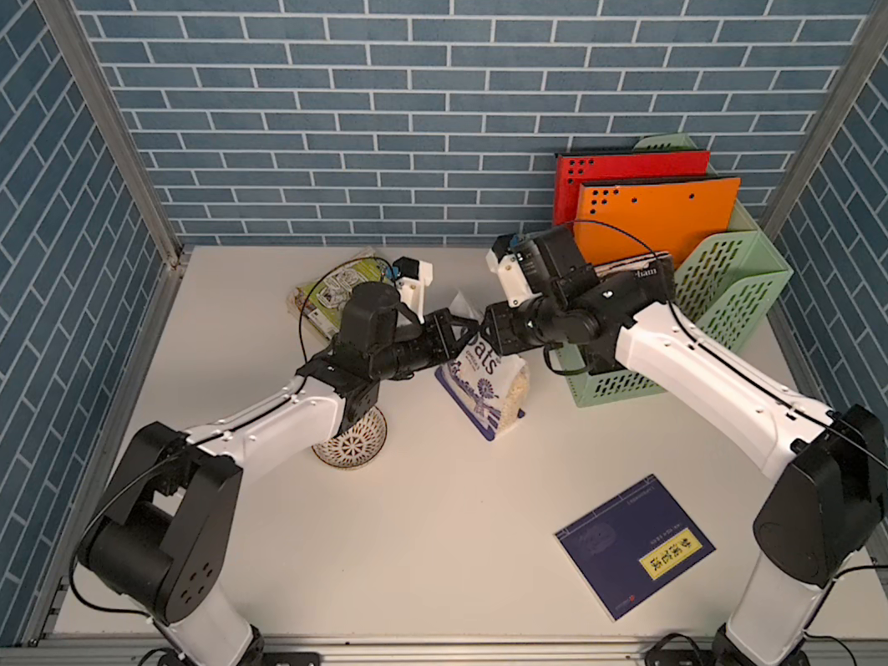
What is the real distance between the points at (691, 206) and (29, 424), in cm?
98.5
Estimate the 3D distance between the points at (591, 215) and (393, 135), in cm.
37.7
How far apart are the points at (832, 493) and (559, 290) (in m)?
0.295
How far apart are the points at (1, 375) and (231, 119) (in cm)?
52.1
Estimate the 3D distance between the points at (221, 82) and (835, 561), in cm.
100.3
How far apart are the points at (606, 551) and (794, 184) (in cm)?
75.0
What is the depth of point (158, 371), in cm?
105.9
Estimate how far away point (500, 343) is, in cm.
74.8
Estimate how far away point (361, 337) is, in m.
0.680
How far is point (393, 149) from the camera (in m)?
1.090
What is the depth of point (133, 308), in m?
1.137
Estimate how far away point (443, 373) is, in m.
1.017
